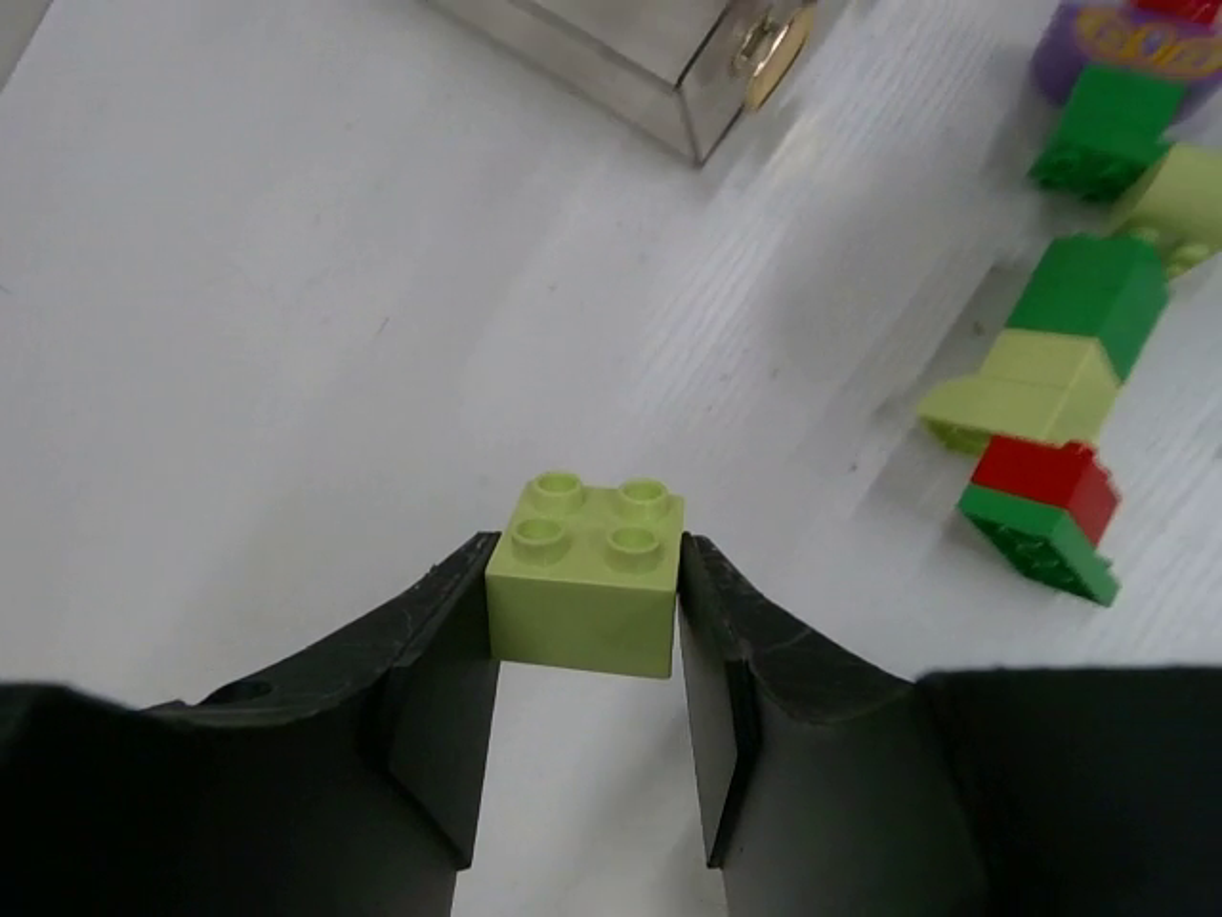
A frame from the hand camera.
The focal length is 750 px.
<question>If a background remover erased everything farther away than the nearer of the gold handle and the green brick located at 583,568, would the gold handle be erased?</question>
<answer>yes</answer>
<question>Suppose the gold handle is rotated so it points at the green brick located at 583,568. Does it then point right or left in the camera's view?</question>
<answer>left</answer>
<question>If an ultrasonic sensor beside the lens pinged both, which echo would return first: the yellow-green brick located at 1173,209 or the green brick located at 583,568?</question>
<answer>the green brick</answer>
<question>Always grabbing the leftmost remaining item in view, which of the purple brick located at 1159,46 or the gold handle gets picked second?</question>
<answer>the purple brick</answer>
<question>Starting at the middle of the photo, does the path to the purple brick located at 1159,46 head away from or towards the left border?</question>
<answer>away from</answer>
<question>If you swept your eyes down from the top edge of the picture, which of the yellow-green brick located at 1173,209 or the green brick located at 583,568 would you come to first?</question>
<answer>the yellow-green brick</answer>
